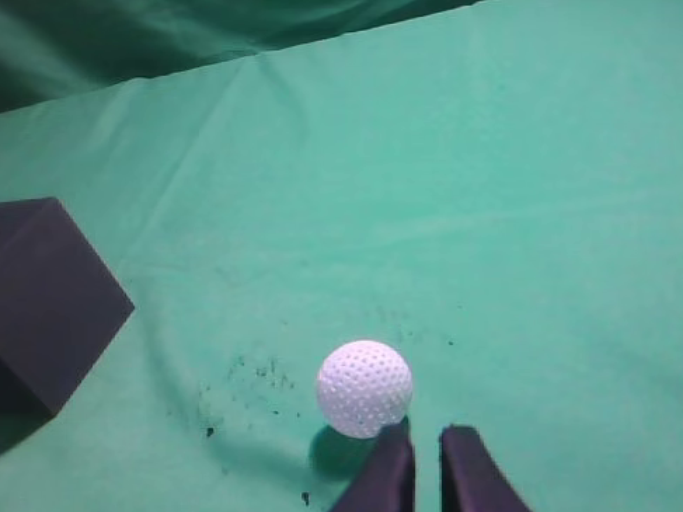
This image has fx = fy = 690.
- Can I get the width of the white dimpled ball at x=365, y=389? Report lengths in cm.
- about 3.8 cm
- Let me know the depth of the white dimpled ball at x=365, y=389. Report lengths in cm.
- about 26.5 cm
